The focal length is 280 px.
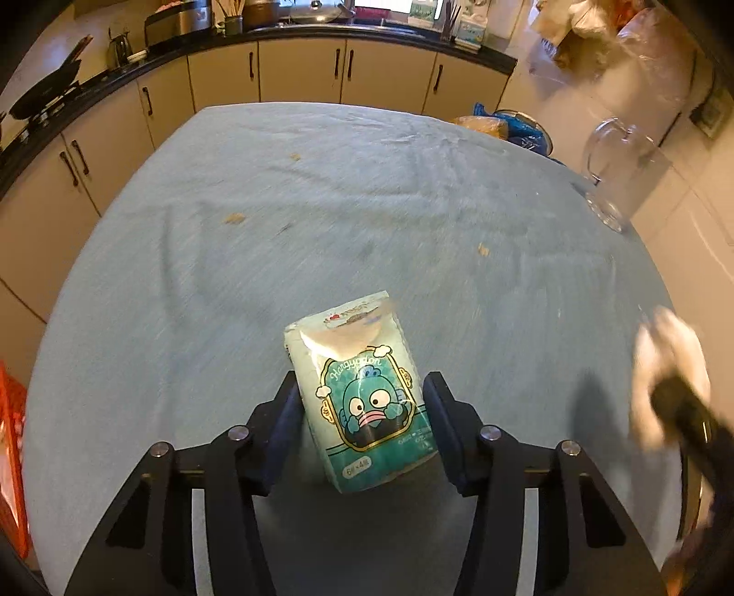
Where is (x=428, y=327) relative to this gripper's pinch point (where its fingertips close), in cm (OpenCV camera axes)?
(3.5, -2.2, 1.9)

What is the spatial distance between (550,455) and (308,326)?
98 millimetres

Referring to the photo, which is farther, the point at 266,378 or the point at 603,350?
the point at 603,350

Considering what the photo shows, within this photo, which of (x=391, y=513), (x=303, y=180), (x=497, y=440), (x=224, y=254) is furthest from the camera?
(x=303, y=180)

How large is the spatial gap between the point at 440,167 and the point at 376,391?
0.226 meters

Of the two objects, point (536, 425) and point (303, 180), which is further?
point (303, 180)

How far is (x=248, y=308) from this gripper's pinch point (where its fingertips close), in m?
0.070

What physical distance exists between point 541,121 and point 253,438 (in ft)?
3.649

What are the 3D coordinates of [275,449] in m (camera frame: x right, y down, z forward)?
(-0.028, 0.045, 0.076)

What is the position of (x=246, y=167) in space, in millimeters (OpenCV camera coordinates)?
(-100, -116, 203)

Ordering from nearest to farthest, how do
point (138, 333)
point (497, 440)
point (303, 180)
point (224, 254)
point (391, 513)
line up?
point (497, 440) < point (391, 513) < point (138, 333) < point (224, 254) < point (303, 180)

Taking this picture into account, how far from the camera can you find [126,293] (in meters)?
0.130

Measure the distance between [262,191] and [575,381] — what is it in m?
0.260

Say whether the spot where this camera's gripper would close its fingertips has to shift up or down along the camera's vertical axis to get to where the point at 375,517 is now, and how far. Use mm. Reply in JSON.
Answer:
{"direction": "down", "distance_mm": 58}

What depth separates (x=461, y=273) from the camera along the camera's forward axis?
173 mm

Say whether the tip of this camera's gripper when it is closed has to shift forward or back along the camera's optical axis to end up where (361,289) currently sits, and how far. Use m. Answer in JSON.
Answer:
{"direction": "forward", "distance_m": 0.025}

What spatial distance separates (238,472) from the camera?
0.060 m

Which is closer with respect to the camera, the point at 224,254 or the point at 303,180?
the point at 224,254

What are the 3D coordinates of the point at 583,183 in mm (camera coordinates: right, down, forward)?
(343, -191, 312)

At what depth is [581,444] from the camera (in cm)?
12.1

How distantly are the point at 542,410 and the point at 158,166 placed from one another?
0.372 m

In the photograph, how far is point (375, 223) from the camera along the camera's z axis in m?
0.185

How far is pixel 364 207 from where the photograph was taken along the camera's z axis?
192 mm

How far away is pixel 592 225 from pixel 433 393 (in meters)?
0.335

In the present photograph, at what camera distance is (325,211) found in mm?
185

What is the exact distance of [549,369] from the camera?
146 mm

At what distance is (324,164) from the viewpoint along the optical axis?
0.215 metres
